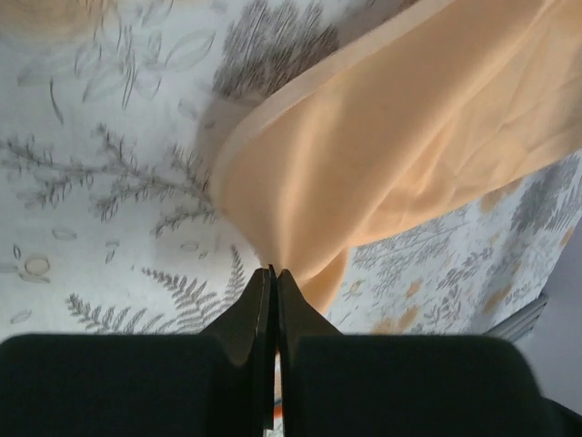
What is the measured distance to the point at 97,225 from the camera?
141 millimetres

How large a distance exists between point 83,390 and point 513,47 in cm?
29.6

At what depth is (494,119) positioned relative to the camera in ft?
0.95

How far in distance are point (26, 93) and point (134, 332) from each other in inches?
4.39

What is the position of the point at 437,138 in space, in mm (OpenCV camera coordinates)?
(92, -50, 248)

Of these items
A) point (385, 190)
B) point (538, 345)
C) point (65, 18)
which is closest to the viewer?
point (65, 18)

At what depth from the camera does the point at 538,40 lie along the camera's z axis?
0.28 metres

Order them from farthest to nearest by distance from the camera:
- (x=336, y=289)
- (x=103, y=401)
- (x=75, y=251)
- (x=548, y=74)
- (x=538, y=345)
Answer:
(x=538, y=345) > (x=548, y=74) > (x=336, y=289) > (x=75, y=251) > (x=103, y=401)

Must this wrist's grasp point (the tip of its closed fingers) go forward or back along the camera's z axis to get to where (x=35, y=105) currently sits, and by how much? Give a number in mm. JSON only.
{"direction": "back", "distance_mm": 35}

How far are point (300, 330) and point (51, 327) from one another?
11.4cm

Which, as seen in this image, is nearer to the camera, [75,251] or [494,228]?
[75,251]

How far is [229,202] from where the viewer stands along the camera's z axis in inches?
6.75

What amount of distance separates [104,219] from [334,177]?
0.368ft

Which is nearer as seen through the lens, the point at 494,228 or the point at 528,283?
the point at 494,228

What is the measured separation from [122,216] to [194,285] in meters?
0.05

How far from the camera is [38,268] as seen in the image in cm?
13.4

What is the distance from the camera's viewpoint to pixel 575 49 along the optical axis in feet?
1.06

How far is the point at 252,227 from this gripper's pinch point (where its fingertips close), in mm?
35

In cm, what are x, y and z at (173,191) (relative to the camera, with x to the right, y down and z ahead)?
(-4.7, -1.1, 15.5)

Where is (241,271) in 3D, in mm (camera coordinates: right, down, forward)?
(-25, 27, 199)

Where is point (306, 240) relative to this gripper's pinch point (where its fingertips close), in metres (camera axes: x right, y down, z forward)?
(0.014, -0.009, 0.055)

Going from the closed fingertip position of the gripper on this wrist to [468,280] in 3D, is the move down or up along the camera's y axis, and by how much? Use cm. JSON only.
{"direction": "down", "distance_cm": 4.7}

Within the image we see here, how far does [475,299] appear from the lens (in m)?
0.47

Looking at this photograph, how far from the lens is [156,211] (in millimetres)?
154

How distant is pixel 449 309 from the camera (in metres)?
0.42

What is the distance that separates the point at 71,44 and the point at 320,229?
13.6 cm

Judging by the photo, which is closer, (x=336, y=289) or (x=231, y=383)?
(x=231, y=383)
